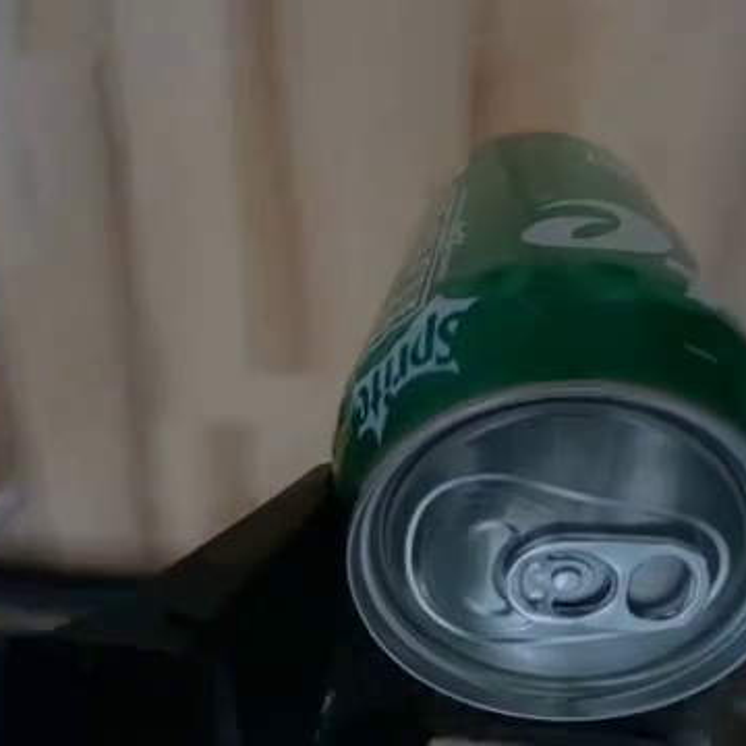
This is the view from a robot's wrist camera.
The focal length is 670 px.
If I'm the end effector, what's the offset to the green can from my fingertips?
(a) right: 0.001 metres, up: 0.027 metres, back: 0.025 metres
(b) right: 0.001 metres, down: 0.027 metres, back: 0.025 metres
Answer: a
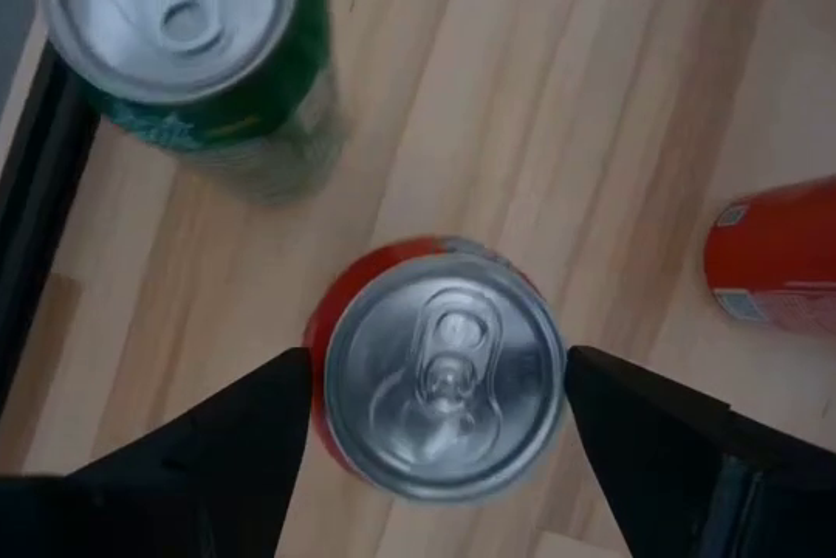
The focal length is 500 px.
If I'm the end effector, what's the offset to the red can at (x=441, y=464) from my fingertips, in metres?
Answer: Right: 0.001 metres, down: 0.015 metres, back: 0.011 metres.
